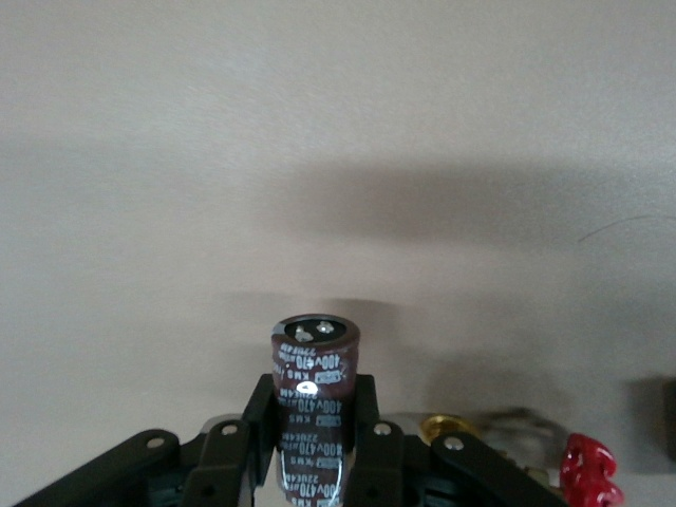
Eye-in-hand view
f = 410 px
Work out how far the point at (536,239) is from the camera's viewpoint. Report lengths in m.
Roughly 0.165 m.
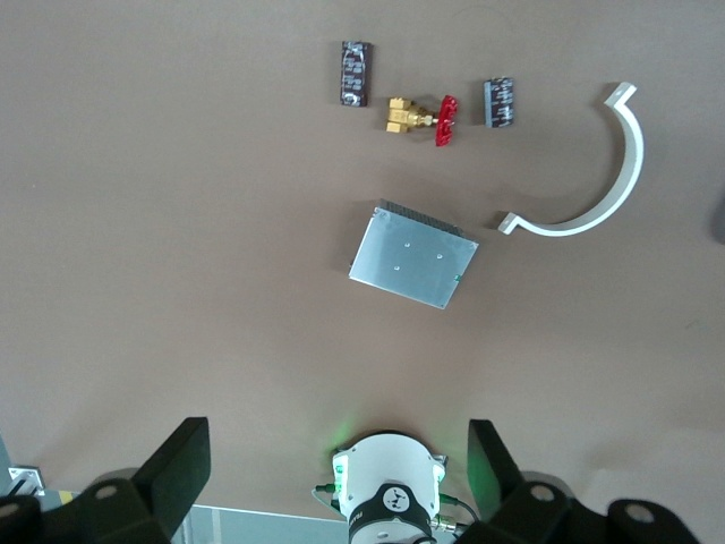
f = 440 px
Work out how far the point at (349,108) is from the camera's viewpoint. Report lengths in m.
Roughly 0.491 m.
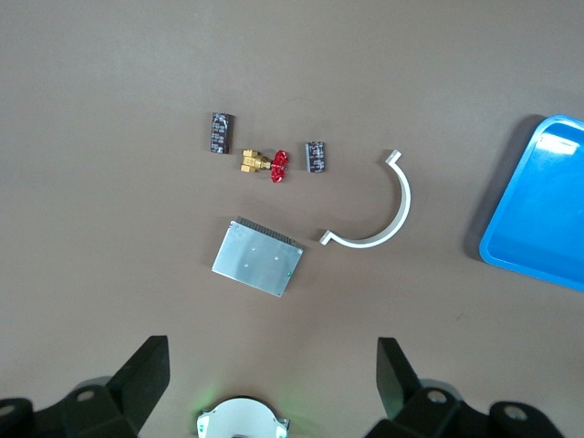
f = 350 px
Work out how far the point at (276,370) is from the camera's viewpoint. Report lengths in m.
Roughly 0.715 m.
